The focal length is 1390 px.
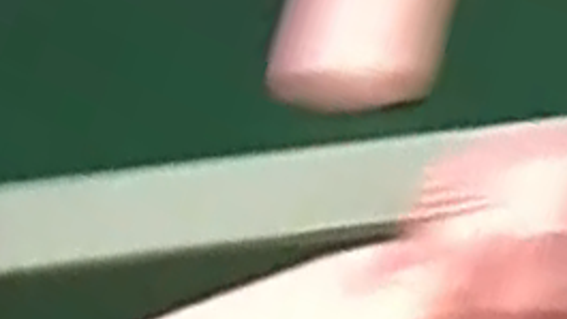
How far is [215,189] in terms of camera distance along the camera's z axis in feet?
1.787

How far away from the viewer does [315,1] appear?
0.584 metres

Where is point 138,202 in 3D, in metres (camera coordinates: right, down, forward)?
(-0.055, 0.016, 0.532)

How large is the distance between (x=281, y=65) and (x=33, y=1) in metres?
0.156

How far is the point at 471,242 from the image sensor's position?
1.524 ft

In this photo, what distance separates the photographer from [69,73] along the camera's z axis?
684 mm

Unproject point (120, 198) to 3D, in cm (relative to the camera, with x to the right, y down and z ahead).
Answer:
(-6.2, 1.5, 52.9)

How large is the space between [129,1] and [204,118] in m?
0.076

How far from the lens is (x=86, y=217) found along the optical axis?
519mm

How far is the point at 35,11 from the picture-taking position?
668mm

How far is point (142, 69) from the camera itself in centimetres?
71.5

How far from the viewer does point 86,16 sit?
0.690 meters

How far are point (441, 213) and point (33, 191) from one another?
152 mm

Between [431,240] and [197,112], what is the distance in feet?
0.941

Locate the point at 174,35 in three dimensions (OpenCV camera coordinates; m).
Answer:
(-0.057, -0.065, 0.726)

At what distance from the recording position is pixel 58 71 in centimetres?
67.9

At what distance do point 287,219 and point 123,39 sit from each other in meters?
0.199
